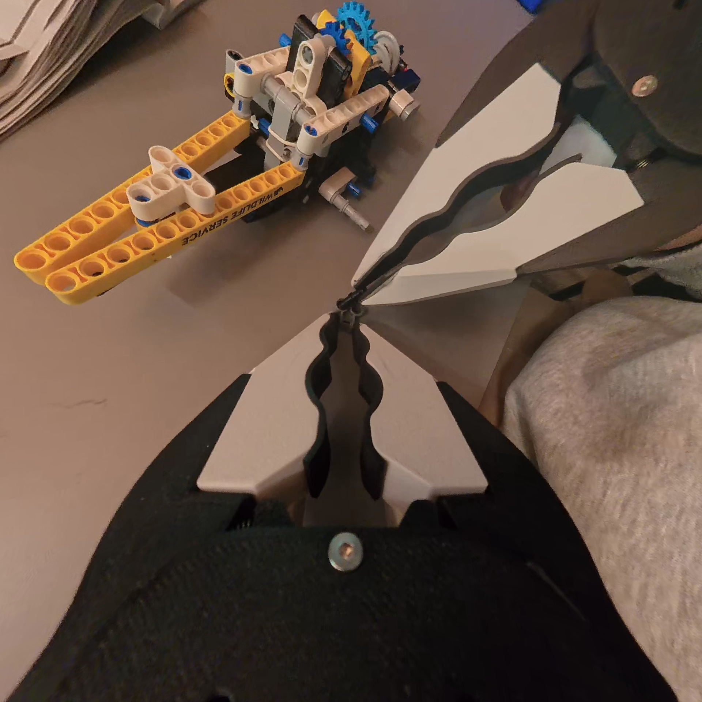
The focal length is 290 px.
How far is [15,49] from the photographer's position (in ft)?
0.386

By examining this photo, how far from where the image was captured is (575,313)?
8.72 inches

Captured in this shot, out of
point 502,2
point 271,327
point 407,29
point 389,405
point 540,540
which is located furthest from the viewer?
point 502,2

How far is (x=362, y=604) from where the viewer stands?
4.4cm

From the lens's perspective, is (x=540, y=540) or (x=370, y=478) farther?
(x=370, y=478)

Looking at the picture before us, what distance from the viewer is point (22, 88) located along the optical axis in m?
0.121

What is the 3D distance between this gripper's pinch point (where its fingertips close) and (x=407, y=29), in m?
0.244

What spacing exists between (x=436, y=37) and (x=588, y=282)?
9.03 inches

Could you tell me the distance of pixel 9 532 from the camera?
97 mm

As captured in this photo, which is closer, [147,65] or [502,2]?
[147,65]

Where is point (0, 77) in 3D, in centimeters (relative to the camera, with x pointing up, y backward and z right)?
(11.0, -11.9, -14.1)

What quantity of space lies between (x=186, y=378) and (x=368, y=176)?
0.142 metres

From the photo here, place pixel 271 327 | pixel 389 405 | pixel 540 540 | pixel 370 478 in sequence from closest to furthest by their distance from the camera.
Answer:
pixel 540 540 → pixel 389 405 → pixel 370 478 → pixel 271 327

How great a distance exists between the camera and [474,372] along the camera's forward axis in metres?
0.176

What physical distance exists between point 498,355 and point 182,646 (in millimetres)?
189

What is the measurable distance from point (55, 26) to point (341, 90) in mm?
119

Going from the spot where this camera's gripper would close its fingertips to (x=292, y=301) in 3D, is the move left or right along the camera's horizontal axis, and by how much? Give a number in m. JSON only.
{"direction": "left", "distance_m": 0.030}

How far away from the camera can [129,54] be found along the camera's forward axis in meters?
0.146

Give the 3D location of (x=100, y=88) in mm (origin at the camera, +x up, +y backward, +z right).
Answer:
(123, -138, -118)

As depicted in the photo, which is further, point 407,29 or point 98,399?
point 407,29

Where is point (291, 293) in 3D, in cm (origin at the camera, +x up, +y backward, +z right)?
(2.9, -14.9, -3.0)

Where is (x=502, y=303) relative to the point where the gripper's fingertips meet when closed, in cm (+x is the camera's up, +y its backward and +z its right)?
(1.7, -4.3, 10.1)

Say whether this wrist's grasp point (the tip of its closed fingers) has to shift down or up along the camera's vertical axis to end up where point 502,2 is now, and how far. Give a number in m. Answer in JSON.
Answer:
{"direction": "up", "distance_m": 0.314}

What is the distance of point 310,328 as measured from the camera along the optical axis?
0.396 feet

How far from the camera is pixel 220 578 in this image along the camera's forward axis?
0.154ft

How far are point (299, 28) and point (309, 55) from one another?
0.012 metres

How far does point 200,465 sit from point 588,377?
0.612 feet
